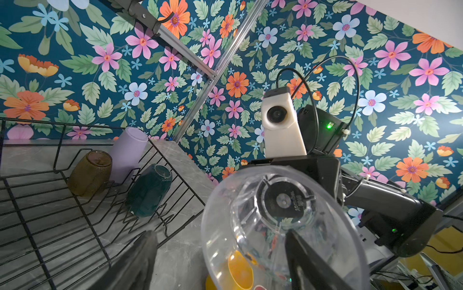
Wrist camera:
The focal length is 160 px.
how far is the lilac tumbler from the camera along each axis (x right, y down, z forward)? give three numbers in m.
(-0.240, 0.009, 0.412)

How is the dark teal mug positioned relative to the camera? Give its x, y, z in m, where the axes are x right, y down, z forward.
(-0.173, 0.100, 0.389)

